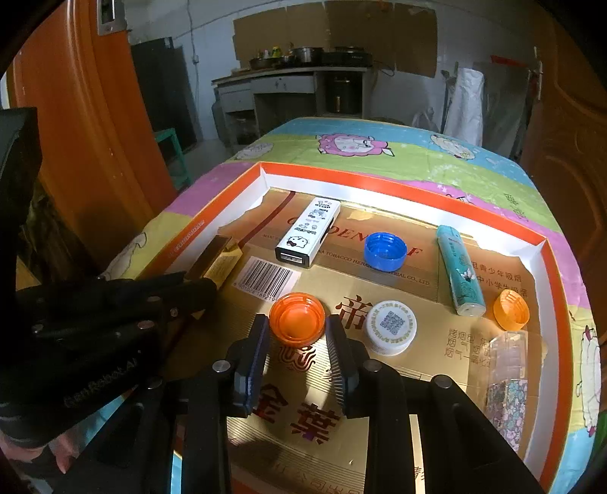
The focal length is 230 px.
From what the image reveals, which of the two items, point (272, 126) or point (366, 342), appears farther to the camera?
point (272, 126)

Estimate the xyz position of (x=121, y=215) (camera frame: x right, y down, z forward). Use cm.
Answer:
(-20.2, -5.1, 20.7)

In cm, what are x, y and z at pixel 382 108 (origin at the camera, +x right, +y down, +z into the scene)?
(67.6, -123.4, 153.7)

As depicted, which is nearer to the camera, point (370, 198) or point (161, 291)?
point (161, 291)

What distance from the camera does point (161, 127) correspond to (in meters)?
1.944

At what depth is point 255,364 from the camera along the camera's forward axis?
8.2 cm

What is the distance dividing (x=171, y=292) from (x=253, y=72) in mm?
1821

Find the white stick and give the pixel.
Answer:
(309,238)

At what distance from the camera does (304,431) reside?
97 millimetres

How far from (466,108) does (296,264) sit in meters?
1.366

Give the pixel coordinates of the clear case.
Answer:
(508, 365)

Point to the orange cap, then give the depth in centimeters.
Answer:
(298, 319), 13.0 centimeters

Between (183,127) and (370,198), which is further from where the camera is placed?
(183,127)

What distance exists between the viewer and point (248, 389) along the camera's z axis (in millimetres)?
72

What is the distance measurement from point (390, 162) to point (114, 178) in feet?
1.111

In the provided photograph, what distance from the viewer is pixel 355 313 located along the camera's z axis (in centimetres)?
13.5

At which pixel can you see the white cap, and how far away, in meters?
(391, 327), 0.114 meters

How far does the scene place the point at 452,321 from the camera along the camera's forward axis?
12.1cm

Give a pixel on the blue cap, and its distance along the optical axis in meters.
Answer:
(385, 252), 0.159 meters

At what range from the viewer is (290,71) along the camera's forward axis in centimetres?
119.6

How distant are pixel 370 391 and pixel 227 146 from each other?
2.369 meters

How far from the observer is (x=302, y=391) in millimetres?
111

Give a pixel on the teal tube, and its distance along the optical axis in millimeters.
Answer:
[461, 272], 131 millimeters
